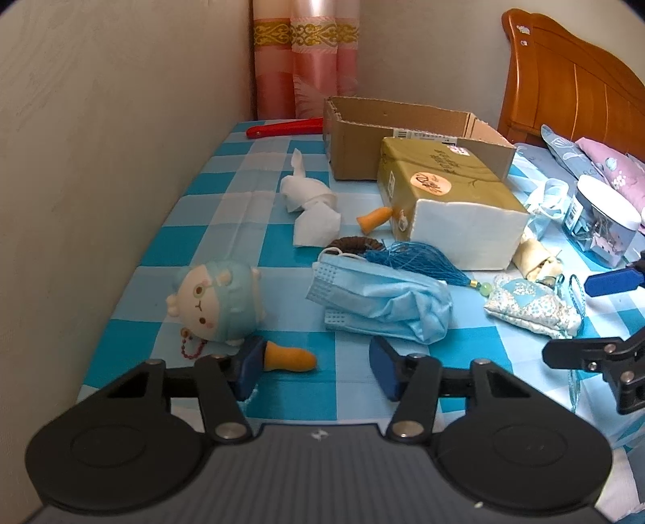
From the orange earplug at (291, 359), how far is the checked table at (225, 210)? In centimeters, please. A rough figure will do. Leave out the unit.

18

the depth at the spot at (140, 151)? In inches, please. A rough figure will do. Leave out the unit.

8

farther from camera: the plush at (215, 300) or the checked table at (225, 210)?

checked table

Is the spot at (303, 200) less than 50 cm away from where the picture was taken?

Yes.

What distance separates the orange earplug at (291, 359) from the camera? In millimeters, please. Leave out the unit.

151

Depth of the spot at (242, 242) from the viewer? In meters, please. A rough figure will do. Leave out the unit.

0.24

